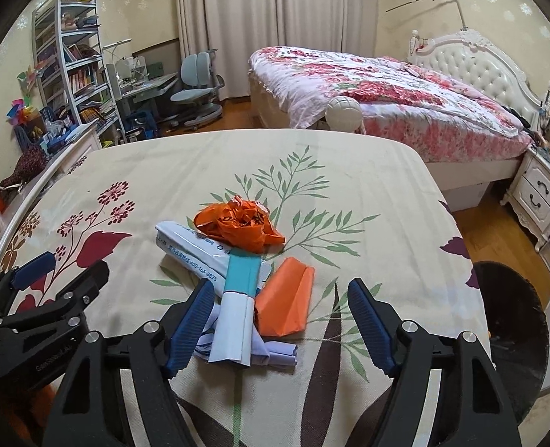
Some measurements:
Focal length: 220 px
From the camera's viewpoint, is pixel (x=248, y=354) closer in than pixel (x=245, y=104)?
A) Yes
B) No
A
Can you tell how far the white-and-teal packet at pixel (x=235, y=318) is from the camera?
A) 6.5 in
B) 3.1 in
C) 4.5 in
C
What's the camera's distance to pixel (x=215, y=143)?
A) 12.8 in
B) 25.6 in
A
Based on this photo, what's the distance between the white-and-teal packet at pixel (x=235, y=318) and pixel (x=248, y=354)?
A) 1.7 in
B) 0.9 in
B
